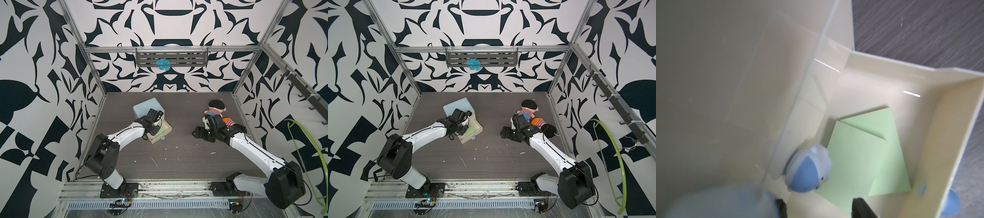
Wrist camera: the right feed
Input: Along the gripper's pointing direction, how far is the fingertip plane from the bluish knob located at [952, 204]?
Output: The bluish knob located at [952, 204] is 0.9 centimetres ahead.
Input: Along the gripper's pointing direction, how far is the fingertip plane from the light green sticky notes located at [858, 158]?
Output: The light green sticky notes located at [858, 158] is 5.1 centimetres ahead.
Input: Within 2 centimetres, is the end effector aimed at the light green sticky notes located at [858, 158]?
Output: No.
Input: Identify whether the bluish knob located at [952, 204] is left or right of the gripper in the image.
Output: Right!
